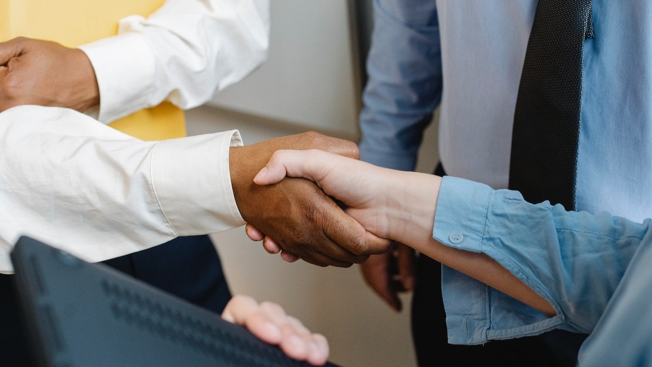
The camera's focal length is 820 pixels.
Looking at the picture, what's the actual width of the white shirt cuff at 197,182?
(A) 0.095 m
(B) 0.031 m
(C) 0.054 m
(A)
Let me know the depth of the white shirt cuff at 197,182.
(A) 0.390 m
(B) 0.799 m
(C) 1.638 m
(B)
